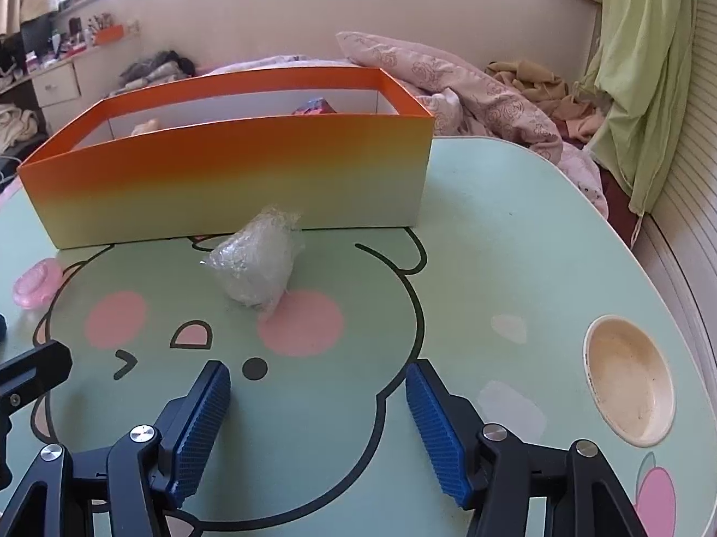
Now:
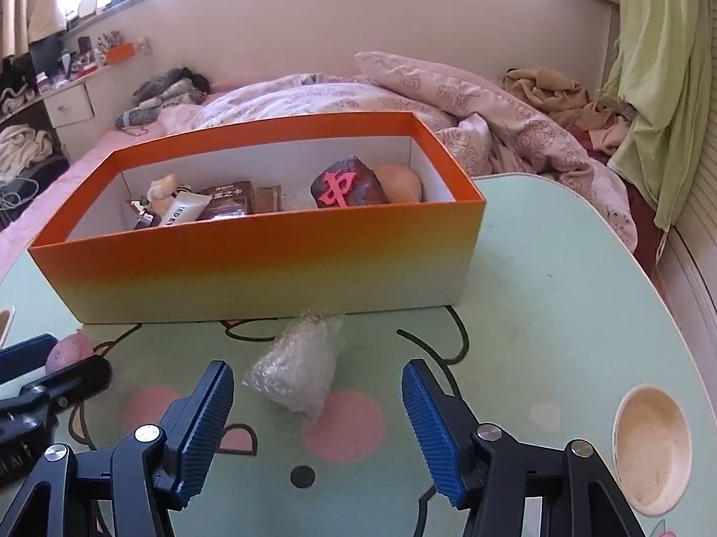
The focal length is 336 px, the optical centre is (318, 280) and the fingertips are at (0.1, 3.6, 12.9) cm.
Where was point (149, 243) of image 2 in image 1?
[132, 151]
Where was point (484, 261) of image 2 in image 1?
[443, 196]
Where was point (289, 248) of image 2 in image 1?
[254, 153]
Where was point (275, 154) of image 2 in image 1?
[250, 102]
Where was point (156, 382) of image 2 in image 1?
[123, 289]
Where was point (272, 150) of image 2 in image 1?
[248, 99]
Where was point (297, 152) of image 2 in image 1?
[271, 100]
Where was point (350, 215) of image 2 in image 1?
[309, 119]
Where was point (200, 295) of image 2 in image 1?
[172, 206]
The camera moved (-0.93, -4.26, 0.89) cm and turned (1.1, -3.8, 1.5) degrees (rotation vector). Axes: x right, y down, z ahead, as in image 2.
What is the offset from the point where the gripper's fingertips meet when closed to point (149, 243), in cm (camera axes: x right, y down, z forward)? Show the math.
Same point in image 1: (132, 151)
Lens distortion: too large to triangulate
Depth by eye ≈ 13.6 cm
Right of the camera ≈ -7.5 cm
Down from the camera ≈ -1.6 cm
Offset = (right, down, depth) − fingertips = (-7.5, -1.6, 13.6) − (0.1, 3.6, 12.9) = (-7.6, -5.2, 0.7) cm
Would the fingertips close on that exact spot? no
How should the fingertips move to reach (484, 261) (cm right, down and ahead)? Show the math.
Same point in image 1: (443, 196)
Lens distortion: too large to triangulate
Depth by eye ≈ 19.9 cm
Right of the camera ≈ 10.7 cm
Down from the camera ≈ -1.2 cm
Offset = (right, down, depth) − fingertips = (10.7, -1.2, 19.9) − (0.1, 3.6, 12.9) = (10.6, -4.8, 7.0) cm
Would the fingertips close on that exact spot? no
